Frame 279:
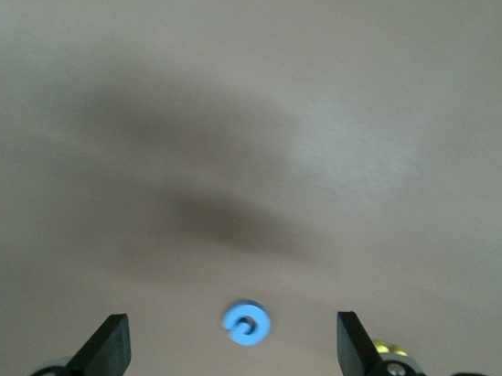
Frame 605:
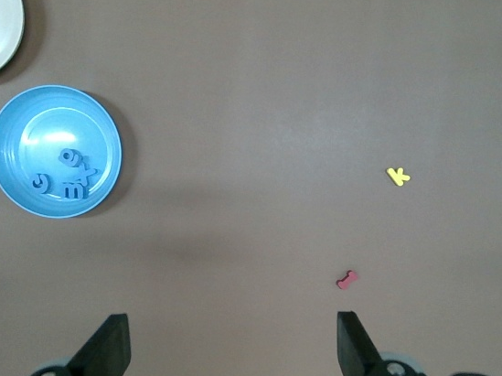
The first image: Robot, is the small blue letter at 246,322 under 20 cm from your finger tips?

Yes

